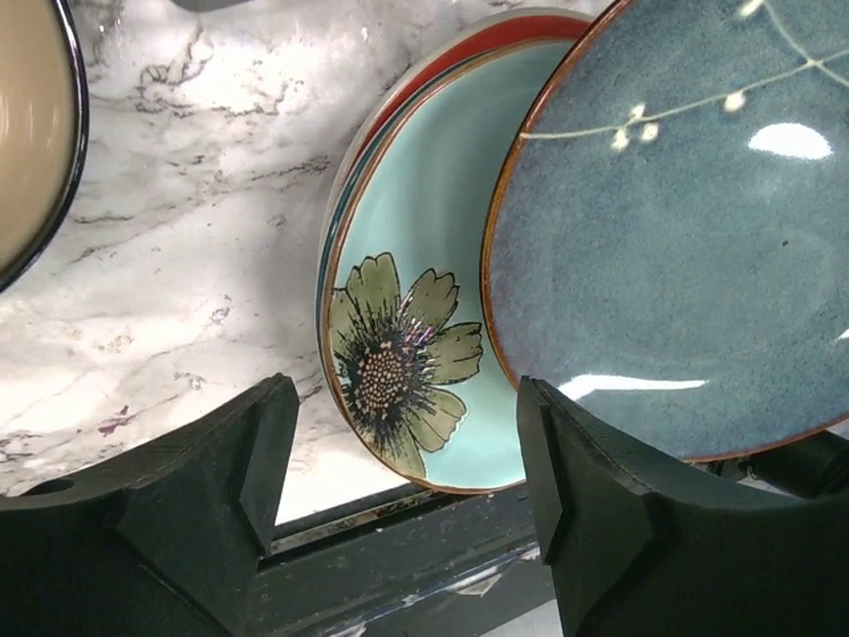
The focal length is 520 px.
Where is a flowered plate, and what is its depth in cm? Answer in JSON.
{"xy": [422, 392], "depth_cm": 23.0}
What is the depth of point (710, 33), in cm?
15.5
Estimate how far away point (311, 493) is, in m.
0.261
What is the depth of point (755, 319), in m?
0.228
